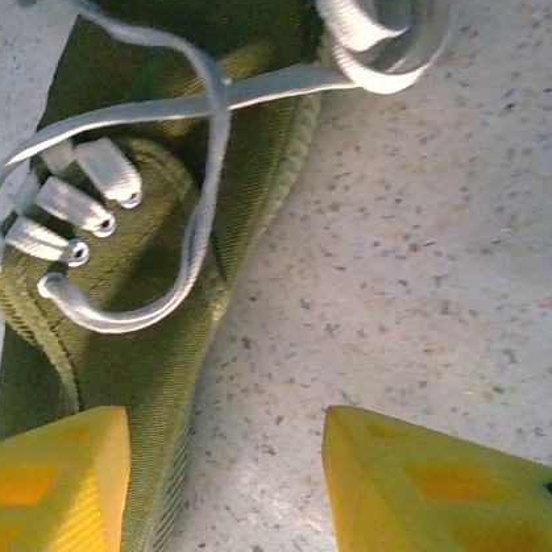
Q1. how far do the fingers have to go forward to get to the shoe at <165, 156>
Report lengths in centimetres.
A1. 7.6 centimetres from the fingertips.

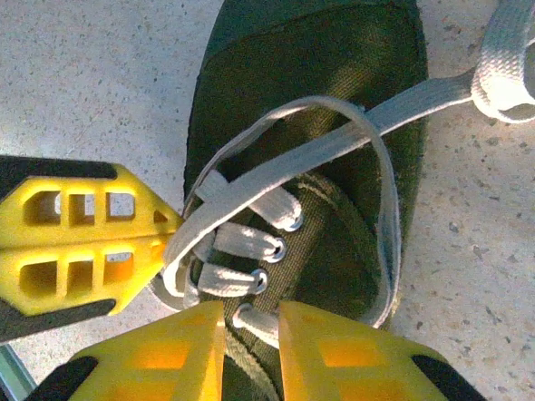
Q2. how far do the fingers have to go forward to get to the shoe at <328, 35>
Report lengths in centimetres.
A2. 6.4 centimetres from the fingertips.

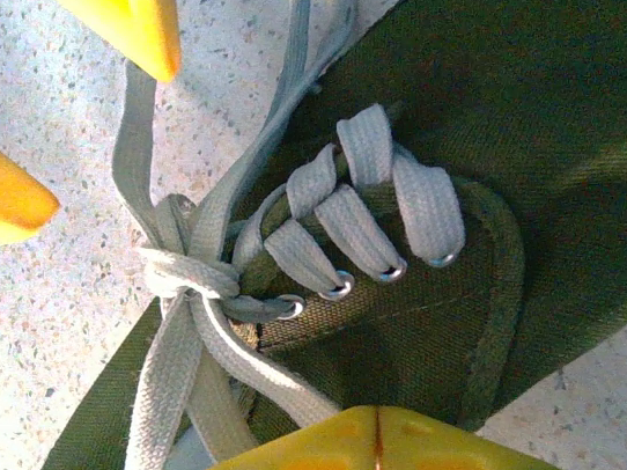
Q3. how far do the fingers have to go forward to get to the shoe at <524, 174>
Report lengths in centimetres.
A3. 2.6 centimetres from the fingertips.

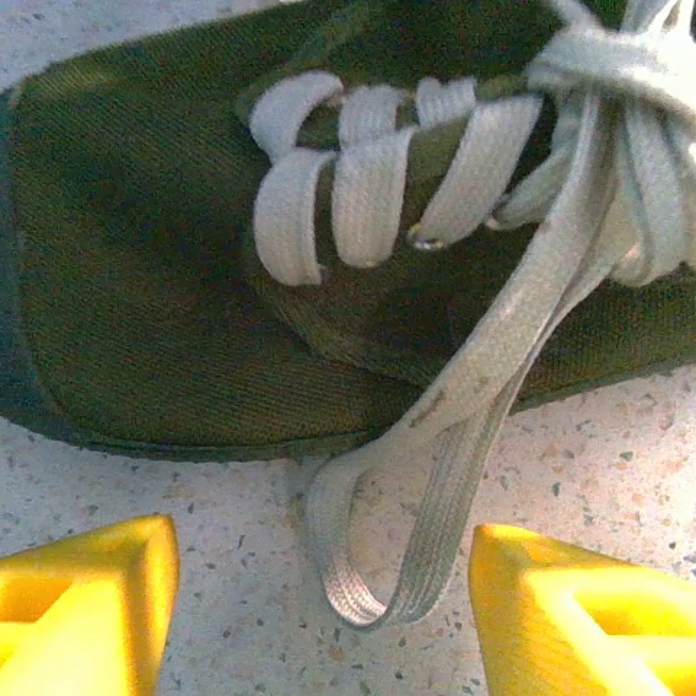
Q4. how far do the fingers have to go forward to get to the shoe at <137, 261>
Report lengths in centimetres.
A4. 4.3 centimetres from the fingertips.

